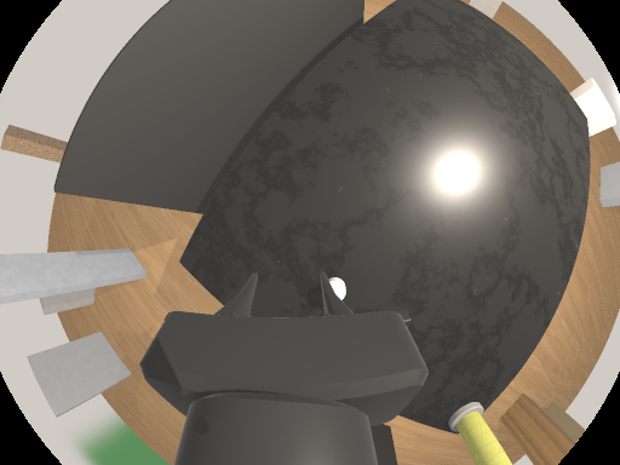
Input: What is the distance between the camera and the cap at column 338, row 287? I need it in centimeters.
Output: ~29.0 cm
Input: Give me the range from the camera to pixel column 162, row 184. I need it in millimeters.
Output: ~481 mm
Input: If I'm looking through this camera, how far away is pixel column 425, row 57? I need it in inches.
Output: ~11.5 in
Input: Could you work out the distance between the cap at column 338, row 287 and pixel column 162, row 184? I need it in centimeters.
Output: ~53.4 cm
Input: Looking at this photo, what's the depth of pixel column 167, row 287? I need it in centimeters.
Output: ~118.9 cm
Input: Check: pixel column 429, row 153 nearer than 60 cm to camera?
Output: Yes
